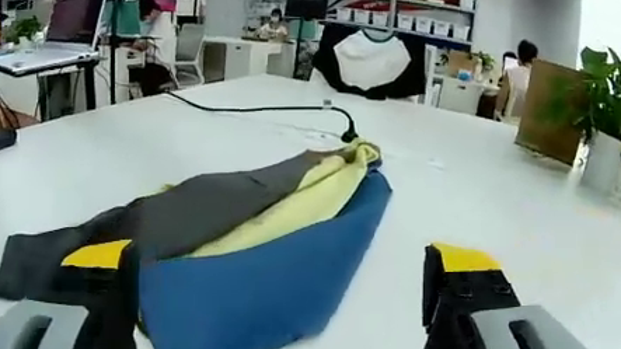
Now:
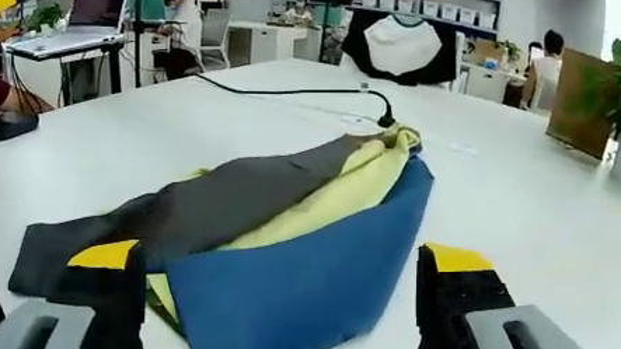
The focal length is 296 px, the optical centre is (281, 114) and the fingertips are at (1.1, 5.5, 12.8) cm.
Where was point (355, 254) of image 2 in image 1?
[306, 263]
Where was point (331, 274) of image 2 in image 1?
[282, 280]
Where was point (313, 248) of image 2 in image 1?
[269, 257]
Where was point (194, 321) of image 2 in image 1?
[156, 322]
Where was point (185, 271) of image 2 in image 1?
[149, 277]
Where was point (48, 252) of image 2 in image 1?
[24, 264]
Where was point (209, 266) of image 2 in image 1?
[172, 272]
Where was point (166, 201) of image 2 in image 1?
[134, 214]
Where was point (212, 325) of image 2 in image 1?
[174, 326]
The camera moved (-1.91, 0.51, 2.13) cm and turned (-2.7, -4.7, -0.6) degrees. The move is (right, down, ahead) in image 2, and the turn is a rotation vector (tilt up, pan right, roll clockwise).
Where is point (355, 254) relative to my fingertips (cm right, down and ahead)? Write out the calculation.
Same point in image 1: (306, 263)
Lens distortion: too large to triangulate
Depth ≈ 20.9 cm
Right of the camera ≈ 5.8 cm
Down from the camera ≈ 11.1 cm
Offset = (right, down, depth) - fingertips = (5.8, 11.1, 20.9) - (1.1, 5.5, 12.8) = (4.7, 5.6, 8.1) cm
Would the fingertips close on that exact spot? no
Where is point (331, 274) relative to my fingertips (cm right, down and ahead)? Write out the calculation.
Same point in image 1: (282, 280)
Lens distortion: too large to triangulate
Depth ≈ 18.6 cm
Right of the camera ≈ 3.6 cm
Down from the camera ≈ 11.4 cm
Offset = (right, down, depth) - fingertips = (3.6, 11.4, 18.6) - (1.1, 5.5, 12.8) = (2.5, 5.9, 5.8) cm
Would the fingertips close on that exact spot? no
